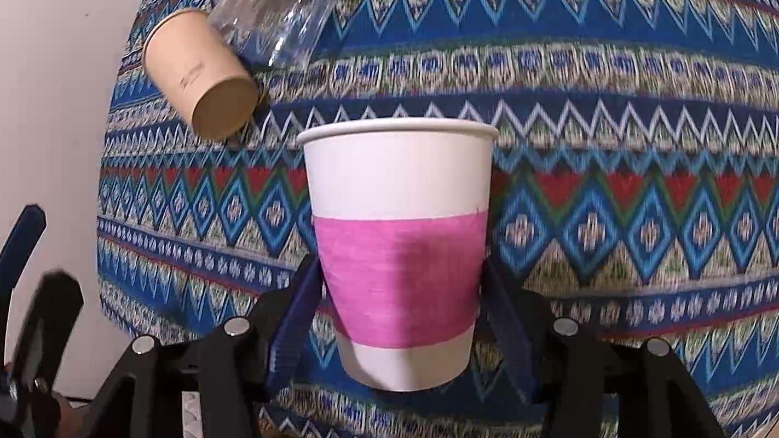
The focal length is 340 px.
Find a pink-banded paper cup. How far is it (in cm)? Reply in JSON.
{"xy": [398, 190], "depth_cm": 9.4}
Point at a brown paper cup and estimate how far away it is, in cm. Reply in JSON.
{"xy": [188, 62], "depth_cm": 17.3}
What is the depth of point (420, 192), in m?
0.095
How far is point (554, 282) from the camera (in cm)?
14.9
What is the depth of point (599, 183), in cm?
14.6
